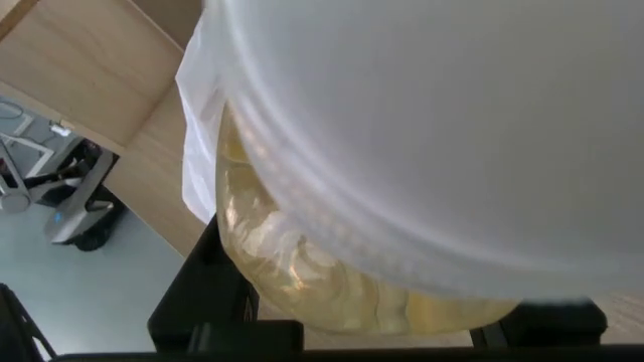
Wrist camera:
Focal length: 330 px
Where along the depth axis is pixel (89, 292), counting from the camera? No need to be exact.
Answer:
roughly 5 ft
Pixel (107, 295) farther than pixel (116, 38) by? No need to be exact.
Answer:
roughly 3 ft
